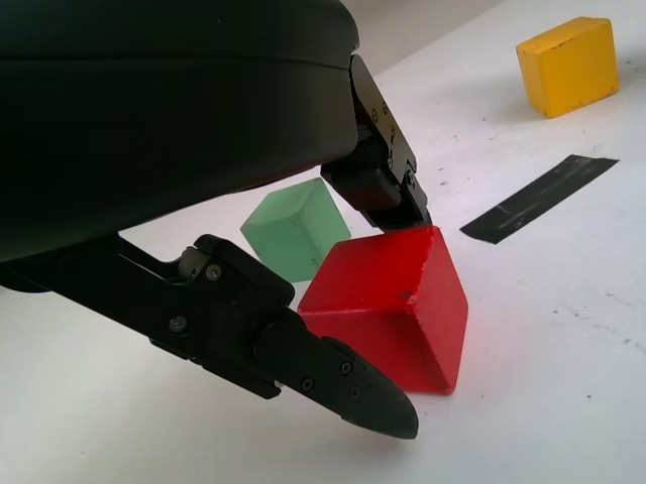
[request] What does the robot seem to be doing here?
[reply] It seems to be grasping a red block with its gripper.
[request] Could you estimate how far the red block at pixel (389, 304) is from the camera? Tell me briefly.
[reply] Depth: 122 millimetres.
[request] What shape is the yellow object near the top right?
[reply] A block, roughly a cube
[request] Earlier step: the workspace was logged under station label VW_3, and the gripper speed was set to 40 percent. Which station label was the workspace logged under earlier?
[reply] The workspace was logged under station label VW_3.
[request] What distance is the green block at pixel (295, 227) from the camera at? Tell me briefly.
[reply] It's about 232 millimetres away.
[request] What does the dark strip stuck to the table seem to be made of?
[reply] It looks like a piece of black adhesive tape.
